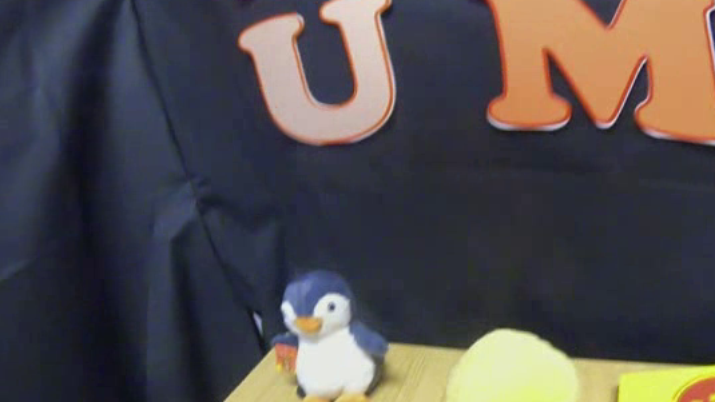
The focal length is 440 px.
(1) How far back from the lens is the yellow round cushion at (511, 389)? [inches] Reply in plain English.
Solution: Along the camera's viewing axis, the yellow round cushion at (511, 389) is 16.5in out.
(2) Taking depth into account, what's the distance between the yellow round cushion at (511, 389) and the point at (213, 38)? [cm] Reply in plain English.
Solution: Taking depth into account, the yellow round cushion at (511, 389) and the point at (213, 38) are 89.1cm apart.
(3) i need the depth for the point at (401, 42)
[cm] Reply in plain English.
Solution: The distance from the camera to the point at (401, 42) is 65.5cm.
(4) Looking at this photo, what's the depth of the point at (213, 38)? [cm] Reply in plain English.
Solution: The point at (213, 38) appears at a camera distance of 82.9cm.
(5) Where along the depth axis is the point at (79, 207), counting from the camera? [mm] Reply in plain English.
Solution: From where the picture was taken, the point at (79, 207) is about 815mm away.
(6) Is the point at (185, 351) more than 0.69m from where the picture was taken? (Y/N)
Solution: Y.
